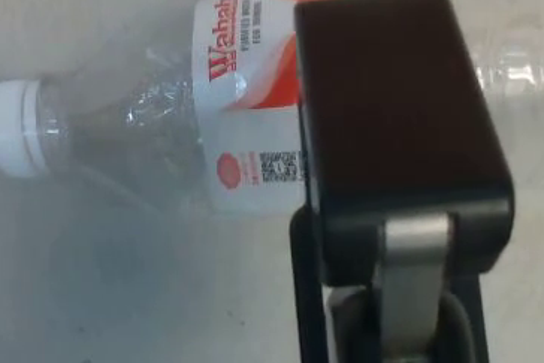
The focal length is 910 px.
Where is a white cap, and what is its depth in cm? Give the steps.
Location: (12, 130)
Edges: (9, 80), (19, 177)
Apparent span = sqrt((19 - 9)**2 + (177 - 80)**2) = 98 px
Actual span ~ 3.1 cm
Distance from the camera = focal length * actual span / apparent span = 910 * 3.1 / 98 = 28.8 cm
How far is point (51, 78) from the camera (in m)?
0.313
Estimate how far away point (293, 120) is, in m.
0.267
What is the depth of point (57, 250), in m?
0.368
